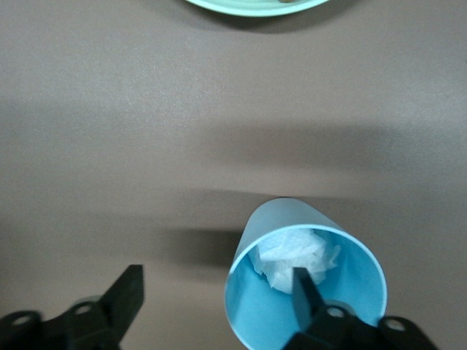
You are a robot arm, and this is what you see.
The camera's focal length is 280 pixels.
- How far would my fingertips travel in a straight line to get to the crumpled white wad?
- 1.9 inches
